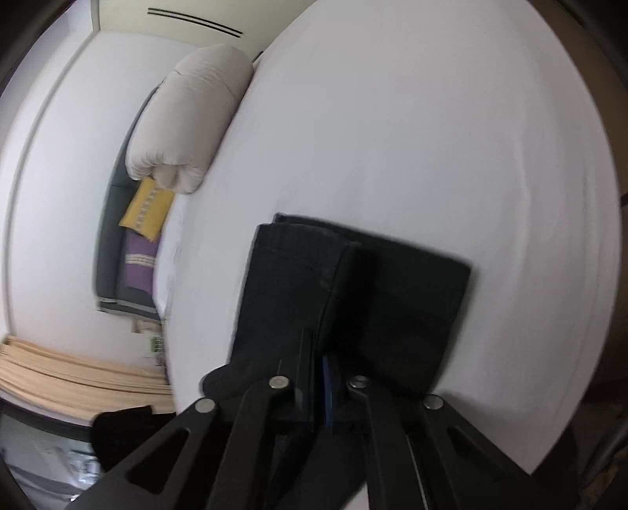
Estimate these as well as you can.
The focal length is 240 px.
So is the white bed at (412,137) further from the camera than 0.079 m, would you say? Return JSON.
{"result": true}
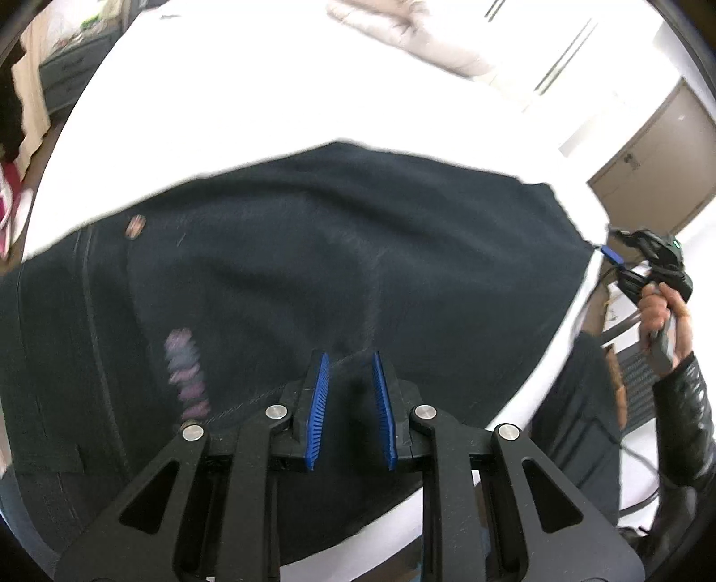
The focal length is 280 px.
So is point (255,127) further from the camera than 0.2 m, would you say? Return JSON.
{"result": true}
